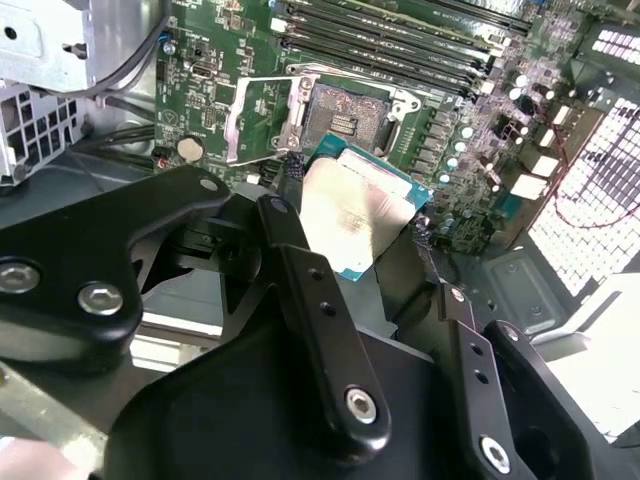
Q1. Which sits in front relative to the camera, the surface at (417, 239) or the surface at (595, 440)?
A1. It looks like the surface at (595, 440) is nearer.

Q2. If I'm looking through this camera, how far away is the surface at (398, 91)?
A2. That's 29.0 centimetres.

Q3. Estimate how far from the lens the surface at (488, 240) is.
A3. Around 35.5 centimetres.

Q4. Depth of the surface at (332, 434) from the viewer?
A4. I'd say 5.7 centimetres.

Q5. Ranking the surface at (199, 20) and the surface at (335, 208) by distance from the camera, which comes out farther?
A5. Looks like the surface at (199, 20).

